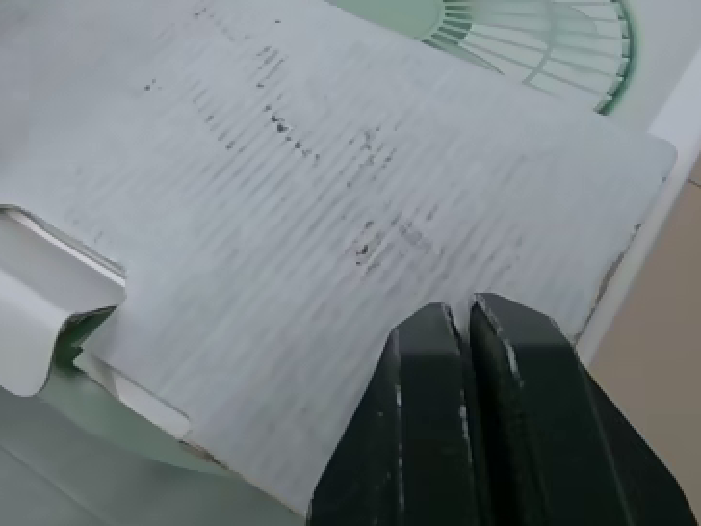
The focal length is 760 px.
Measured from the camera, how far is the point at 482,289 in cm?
10.6

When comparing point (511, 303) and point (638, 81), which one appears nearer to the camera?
point (511, 303)

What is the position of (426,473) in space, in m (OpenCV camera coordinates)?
(0.007, 0.018, 0.064)

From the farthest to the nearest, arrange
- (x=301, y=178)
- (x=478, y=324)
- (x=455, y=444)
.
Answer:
(x=301, y=178) → (x=478, y=324) → (x=455, y=444)

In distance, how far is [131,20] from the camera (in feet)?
0.472

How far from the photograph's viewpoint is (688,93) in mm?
138

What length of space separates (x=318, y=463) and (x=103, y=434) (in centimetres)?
3.7

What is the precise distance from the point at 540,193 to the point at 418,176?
0.063 ft

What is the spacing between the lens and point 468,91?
0.131 metres

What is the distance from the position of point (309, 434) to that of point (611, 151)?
0.067 m

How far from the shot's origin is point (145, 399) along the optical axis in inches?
3.80

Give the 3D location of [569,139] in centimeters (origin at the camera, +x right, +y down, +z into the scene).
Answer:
(3.6, -2.0, 12.3)

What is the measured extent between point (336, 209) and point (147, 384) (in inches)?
1.51

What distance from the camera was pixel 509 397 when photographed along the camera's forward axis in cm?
7.2

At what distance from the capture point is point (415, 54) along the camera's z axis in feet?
0.451

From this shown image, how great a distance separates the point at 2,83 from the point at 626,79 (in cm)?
11.3

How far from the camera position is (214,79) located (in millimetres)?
135

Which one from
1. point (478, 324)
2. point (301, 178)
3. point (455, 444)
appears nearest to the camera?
point (455, 444)

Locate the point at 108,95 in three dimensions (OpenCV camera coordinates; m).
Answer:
(-0.041, -0.029, 0.132)

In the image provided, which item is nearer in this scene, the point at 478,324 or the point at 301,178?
the point at 478,324

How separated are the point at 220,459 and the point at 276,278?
0.090 feet

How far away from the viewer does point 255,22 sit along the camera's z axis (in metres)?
0.144

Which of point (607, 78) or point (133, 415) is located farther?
point (607, 78)
